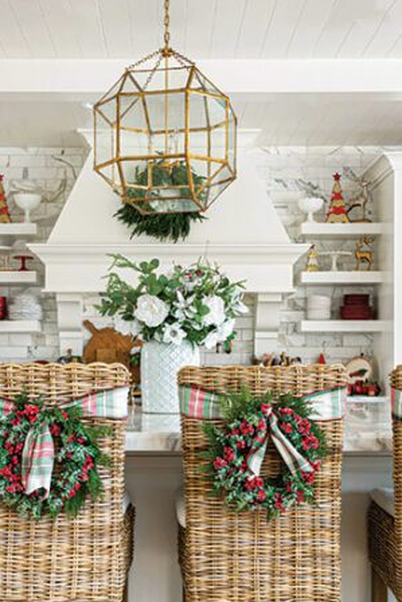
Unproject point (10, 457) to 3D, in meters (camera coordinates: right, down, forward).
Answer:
(-0.50, 0.41, 2.21)

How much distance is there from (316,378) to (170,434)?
0.47 meters

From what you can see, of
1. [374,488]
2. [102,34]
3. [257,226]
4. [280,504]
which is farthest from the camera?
[257,226]

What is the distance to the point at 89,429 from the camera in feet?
7.36

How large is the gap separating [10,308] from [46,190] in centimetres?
84

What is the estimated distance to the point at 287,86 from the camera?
453 cm

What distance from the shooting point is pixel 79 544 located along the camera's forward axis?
228cm

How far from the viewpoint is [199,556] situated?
2306 millimetres

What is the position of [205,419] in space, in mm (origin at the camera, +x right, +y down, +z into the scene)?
(10, 320, 2300)

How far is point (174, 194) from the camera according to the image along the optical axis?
3.32m

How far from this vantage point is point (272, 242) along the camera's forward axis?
5.26 m

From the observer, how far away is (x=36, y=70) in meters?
4.47

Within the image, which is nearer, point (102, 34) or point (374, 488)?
point (374, 488)

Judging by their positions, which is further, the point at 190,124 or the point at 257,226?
the point at 257,226

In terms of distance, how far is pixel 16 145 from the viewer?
5.78 meters

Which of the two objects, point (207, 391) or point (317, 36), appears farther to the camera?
point (317, 36)

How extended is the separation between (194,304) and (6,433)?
91 cm

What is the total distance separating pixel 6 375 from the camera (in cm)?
226

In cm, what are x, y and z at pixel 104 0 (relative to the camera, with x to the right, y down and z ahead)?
(-41, -126, 375)

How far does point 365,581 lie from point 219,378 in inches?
39.5

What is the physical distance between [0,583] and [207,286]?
1.19 meters

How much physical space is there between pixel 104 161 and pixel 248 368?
1222 mm

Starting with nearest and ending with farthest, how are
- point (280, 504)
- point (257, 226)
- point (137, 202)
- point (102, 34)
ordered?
point (280, 504) < point (137, 202) < point (102, 34) < point (257, 226)
